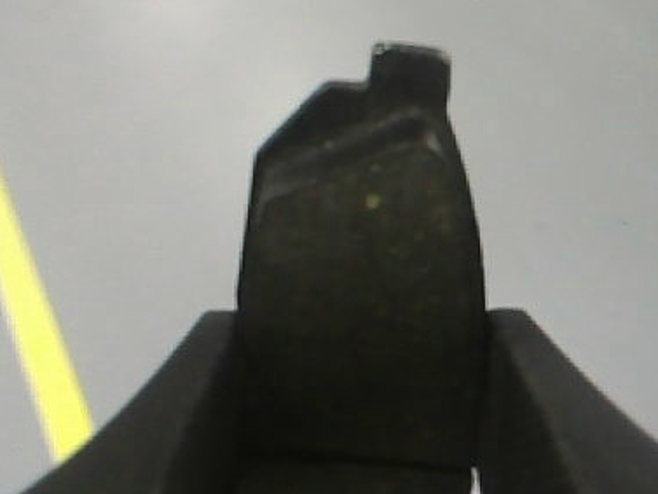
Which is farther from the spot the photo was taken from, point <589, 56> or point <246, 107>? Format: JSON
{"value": "point <589, 56>"}

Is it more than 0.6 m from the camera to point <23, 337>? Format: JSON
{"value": true}

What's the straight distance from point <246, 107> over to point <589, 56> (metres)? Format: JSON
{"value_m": 0.83}

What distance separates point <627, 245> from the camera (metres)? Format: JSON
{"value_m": 1.57}

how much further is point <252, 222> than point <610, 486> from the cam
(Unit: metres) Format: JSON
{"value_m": 0.03}

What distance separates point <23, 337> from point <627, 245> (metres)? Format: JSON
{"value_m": 1.03}

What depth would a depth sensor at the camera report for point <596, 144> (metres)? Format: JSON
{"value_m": 1.75}

